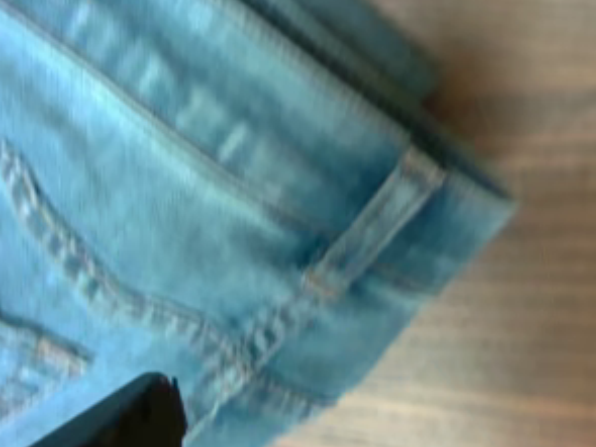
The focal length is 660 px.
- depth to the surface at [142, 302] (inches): 10
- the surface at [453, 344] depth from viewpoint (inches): 9
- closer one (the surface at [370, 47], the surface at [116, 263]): surface at [370, 47]
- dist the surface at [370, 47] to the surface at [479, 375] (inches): 5
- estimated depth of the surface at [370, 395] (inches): 10
